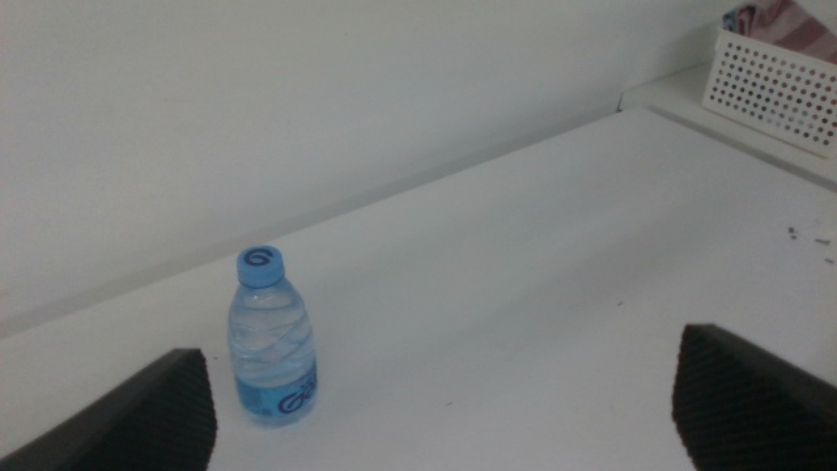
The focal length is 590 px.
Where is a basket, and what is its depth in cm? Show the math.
Pixel: (772, 85)
Opposite edges: (765, 133), (791, 51)
Size in the image = √((791 − 765)² + (133 − 51)²) = 86 px
Real size ≈ 13.3 cm
Distance from the camera = focal length × real size / size in the image = 590 × 13.3 / 86 = 91.2 cm
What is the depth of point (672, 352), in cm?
56.9
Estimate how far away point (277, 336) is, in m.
0.438
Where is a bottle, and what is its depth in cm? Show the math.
Pixel: (268, 335)
Opposite edges: (229, 341), (311, 330)
Size in the image = √((311 − 229)² + (341 − 330)²) = 83 px
Real size ≈ 6.0 cm
Distance from the camera = focal length × real size / size in the image = 590 × 6.0 / 83 = 42.7 cm
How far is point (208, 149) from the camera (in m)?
0.647
